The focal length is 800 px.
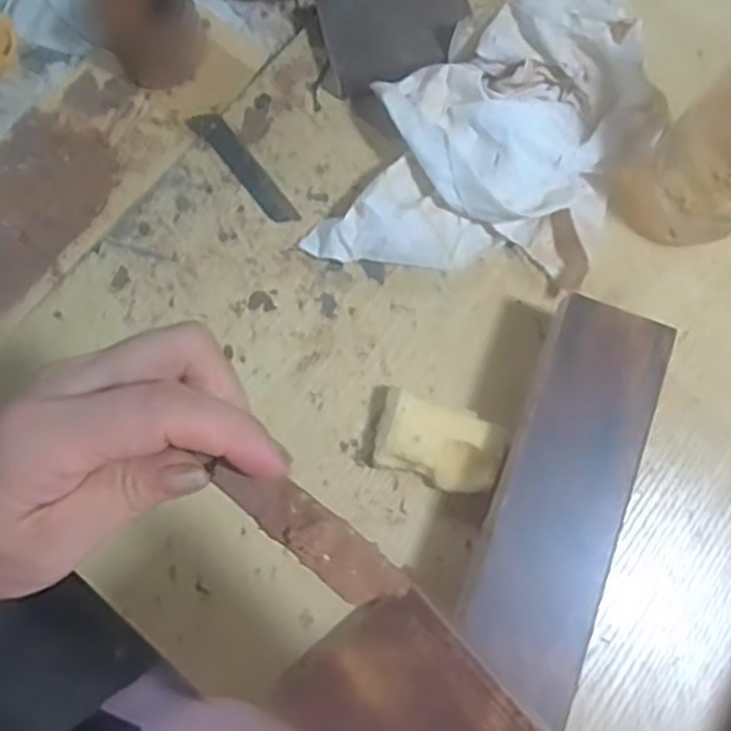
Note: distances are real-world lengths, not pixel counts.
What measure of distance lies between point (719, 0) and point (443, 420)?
39.0cm

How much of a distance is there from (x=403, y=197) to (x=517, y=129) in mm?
80

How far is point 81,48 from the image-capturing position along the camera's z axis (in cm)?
55.0

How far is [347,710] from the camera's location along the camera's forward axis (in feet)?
0.89

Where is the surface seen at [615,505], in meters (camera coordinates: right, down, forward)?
(0.127, 0.069, 0.430)

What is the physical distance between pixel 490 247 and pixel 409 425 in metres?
0.13

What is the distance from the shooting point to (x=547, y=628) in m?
0.42

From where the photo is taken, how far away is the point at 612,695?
471 millimetres

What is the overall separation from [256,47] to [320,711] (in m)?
0.45

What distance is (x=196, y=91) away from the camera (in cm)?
55.0

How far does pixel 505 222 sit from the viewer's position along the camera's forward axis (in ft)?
1.68

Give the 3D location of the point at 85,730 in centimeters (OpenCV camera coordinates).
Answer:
(-15.3, 19.4, 45.1)

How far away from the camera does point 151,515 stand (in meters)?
0.48

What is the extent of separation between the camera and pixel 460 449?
18.62 inches

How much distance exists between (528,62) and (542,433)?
22.2 centimetres

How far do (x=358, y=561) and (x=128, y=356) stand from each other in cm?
9.8

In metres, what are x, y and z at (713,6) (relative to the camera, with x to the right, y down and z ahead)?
(0.256, -0.269, 0.584)

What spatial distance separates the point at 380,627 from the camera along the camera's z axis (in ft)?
0.88
